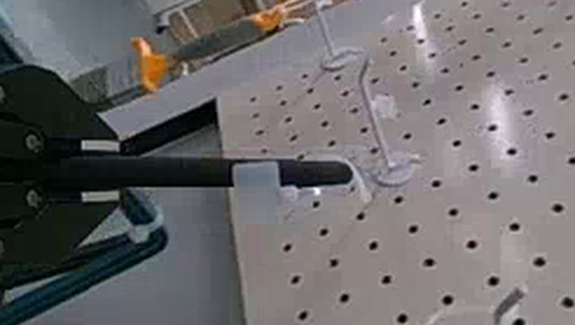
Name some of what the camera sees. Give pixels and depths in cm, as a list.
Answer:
- black wrench (213, 171): 14.0 cm

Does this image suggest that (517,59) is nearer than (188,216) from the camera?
Yes

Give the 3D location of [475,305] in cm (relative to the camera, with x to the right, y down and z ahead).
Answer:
(10.8, 8.2, 28.1)

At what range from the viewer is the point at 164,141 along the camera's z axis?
1.877ft

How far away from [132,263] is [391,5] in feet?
1.47

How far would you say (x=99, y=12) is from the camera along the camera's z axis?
12.627ft

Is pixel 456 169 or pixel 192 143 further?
pixel 192 143

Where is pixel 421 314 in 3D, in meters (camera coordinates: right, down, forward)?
(0.079, 0.089, 0.290)

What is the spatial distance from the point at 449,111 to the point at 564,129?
88 mm

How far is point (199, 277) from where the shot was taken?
425 millimetres

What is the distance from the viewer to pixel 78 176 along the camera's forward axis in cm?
12.9

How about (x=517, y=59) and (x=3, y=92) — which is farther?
(x=517, y=59)

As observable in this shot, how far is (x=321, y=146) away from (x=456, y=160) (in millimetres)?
117

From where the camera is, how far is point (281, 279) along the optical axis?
34.9 centimetres

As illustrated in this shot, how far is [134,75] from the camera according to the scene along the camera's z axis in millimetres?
473

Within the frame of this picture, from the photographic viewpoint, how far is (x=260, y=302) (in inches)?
13.49

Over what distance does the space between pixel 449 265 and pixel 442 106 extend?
150 millimetres

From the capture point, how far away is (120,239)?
0.898 feet
